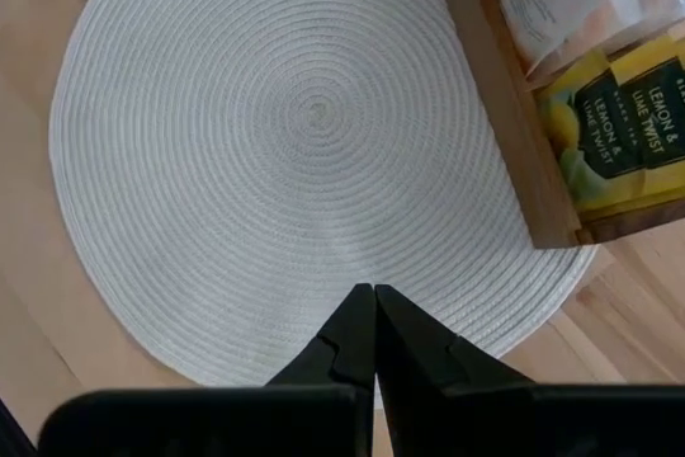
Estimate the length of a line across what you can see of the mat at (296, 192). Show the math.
Real size ≈ 29.9 cm
Edge pixels: (57, 192), (514, 192)
Size in the image = 514 - 57 = 457 px
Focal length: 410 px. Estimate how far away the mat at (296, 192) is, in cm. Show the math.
Depth = focal length · real size / size in the image = 410 · 29.9 / 457 = 26.8 cm
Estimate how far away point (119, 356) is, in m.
0.265
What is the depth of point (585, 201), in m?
0.193
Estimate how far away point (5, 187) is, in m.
0.280
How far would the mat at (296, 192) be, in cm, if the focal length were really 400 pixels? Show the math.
Depth = focal length · real size / size in the image = 400 · 29.9 / 457 = 26.2 cm
